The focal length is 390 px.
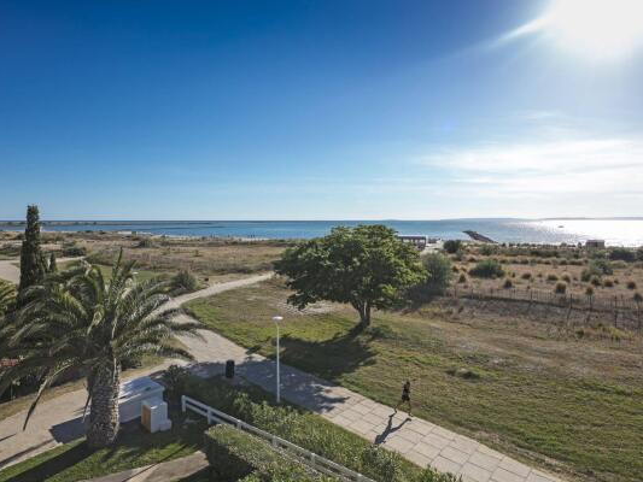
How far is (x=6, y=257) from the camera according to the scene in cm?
6077

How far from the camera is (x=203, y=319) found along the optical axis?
26.2 m

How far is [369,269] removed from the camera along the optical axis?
70.1 ft

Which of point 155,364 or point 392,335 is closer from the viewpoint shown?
point 155,364

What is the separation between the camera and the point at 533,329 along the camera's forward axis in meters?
23.1

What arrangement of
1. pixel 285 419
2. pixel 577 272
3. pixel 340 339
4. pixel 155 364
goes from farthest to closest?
pixel 577 272 → pixel 340 339 → pixel 155 364 → pixel 285 419

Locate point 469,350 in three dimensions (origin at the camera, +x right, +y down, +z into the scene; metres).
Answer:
(7.48, 5.52, 19.60)

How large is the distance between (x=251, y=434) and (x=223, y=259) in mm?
48148

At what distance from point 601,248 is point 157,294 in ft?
239

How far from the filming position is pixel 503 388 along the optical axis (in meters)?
15.4

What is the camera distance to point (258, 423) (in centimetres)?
1191

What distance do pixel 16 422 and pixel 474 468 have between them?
15141mm

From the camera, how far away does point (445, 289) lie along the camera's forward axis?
105 ft

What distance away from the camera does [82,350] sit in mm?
11488

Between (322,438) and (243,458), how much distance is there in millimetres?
2260

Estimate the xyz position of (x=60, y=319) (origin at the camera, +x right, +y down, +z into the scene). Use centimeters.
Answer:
(-749, 228, 1126)

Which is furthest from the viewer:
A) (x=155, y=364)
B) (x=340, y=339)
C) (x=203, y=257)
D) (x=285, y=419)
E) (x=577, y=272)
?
(x=203, y=257)

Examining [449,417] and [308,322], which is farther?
[308,322]

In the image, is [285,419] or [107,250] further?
[107,250]

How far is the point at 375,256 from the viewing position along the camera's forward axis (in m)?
21.6

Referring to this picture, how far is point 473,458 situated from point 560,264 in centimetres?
4356

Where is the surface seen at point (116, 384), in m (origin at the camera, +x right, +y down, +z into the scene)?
(-6.46, 4.55, 12.33)

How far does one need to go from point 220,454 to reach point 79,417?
23.7ft
